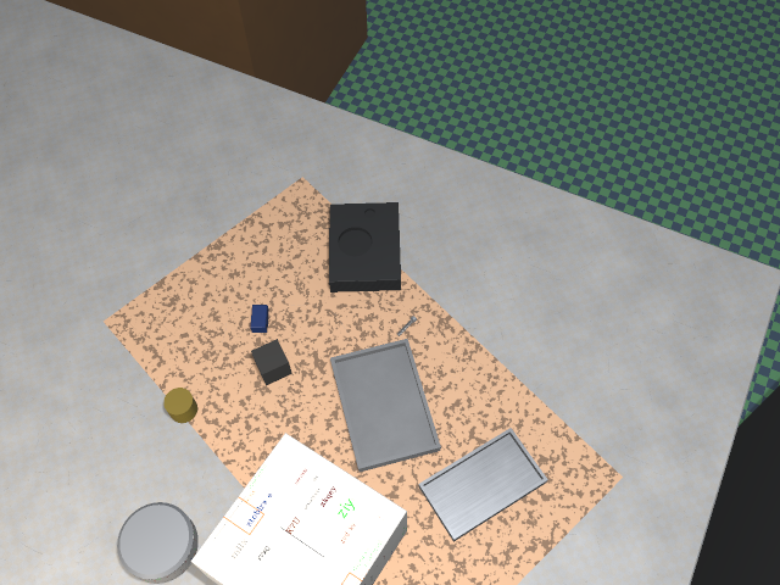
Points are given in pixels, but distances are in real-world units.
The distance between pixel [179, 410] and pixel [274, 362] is 5.0 inches.
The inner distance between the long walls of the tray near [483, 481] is 2.7 inches.
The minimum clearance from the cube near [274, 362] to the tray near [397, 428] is 2.0 inches.
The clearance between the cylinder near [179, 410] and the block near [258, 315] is 4.4 inches.
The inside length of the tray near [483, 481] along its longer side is 4.9 inches.
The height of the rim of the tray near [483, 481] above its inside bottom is 0.4 inches.
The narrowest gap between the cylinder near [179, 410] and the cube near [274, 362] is 3.4 inches.
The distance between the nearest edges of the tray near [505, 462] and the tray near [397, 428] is 0.9 inches.
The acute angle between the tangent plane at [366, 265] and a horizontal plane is 0°.
